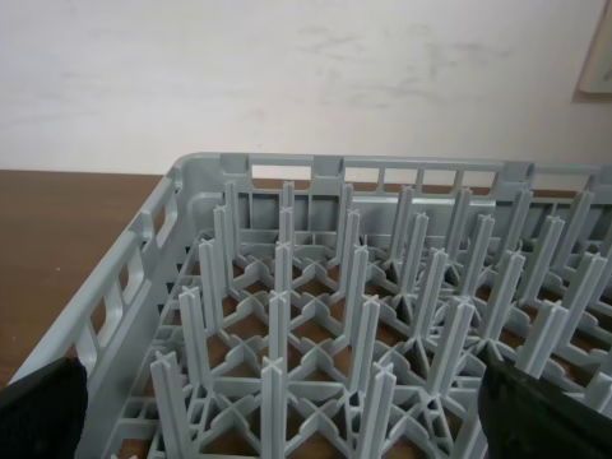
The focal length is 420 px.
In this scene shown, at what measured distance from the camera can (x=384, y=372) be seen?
200 millimetres

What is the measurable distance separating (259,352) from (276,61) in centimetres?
40.0

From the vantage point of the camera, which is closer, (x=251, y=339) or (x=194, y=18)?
(x=251, y=339)

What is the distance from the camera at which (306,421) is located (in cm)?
25.3

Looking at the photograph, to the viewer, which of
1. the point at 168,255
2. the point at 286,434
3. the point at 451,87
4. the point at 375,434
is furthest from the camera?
the point at 451,87

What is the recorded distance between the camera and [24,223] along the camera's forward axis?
0.48 metres

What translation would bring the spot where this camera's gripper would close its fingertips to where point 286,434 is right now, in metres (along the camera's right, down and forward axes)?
(-0.006, 0.092, 0.160)

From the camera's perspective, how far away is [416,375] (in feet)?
0.98

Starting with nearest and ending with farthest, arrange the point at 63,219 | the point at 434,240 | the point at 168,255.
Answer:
the point at 168,255, the point at 434,240, the point at 63,219

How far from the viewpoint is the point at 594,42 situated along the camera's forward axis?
0.53m

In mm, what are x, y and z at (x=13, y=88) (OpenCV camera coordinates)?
(-424, -204, 568)

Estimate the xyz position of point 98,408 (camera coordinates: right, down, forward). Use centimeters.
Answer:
(-11.6, 10.0, 22.4)

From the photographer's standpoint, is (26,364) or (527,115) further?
(527,115)

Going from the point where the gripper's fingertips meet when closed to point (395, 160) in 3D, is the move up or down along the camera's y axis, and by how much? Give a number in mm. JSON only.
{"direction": "up", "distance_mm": 104}

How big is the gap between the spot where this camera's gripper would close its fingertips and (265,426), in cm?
14.4

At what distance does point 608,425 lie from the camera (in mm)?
67

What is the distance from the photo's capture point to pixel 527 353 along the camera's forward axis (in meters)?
0.27

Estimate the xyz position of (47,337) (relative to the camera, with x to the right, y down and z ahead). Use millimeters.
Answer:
(-126, 52, 193)

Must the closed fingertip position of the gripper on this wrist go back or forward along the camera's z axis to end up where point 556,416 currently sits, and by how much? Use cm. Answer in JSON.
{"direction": "back", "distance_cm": 2.3}

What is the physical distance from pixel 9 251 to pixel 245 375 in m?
0.33

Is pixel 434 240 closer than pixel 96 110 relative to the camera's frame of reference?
Yes

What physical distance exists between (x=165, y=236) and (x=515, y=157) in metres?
0.51

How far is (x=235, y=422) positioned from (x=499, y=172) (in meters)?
0.34

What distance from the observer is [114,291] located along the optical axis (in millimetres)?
252

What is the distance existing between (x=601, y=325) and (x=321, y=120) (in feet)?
1.30

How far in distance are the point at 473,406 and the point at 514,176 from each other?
0.26 metres

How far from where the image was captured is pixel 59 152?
614 mm
